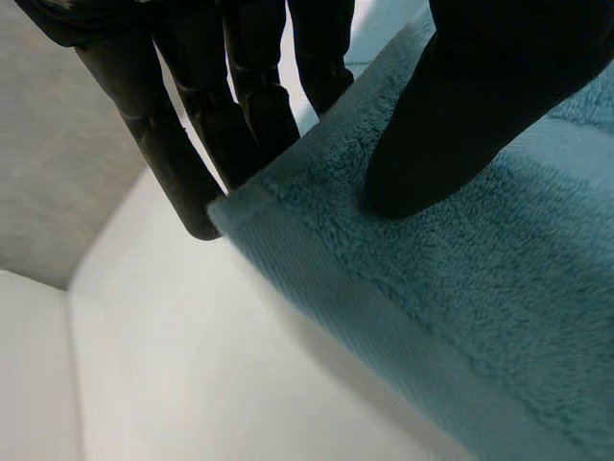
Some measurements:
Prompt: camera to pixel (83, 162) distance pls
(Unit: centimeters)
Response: About 54.6 centimeters

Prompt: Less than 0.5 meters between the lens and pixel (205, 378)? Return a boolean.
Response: True

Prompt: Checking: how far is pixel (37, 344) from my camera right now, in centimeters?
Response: About 41.2 centimeters

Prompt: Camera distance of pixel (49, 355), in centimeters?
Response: About 40.3 centimeters

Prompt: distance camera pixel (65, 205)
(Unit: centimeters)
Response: About 54.9 centimeters

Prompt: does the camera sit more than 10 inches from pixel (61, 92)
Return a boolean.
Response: True

